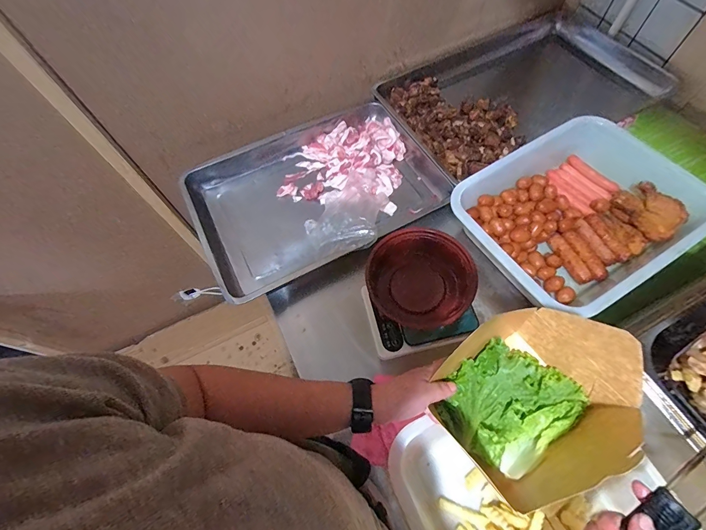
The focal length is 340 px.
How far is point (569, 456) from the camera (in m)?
0.33
